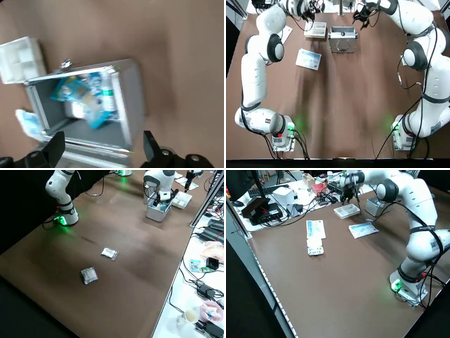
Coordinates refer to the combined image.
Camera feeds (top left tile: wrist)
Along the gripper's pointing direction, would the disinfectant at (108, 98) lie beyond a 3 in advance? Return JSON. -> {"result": true}
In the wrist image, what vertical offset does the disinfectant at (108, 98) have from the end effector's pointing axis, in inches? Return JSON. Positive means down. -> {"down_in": -0.3}
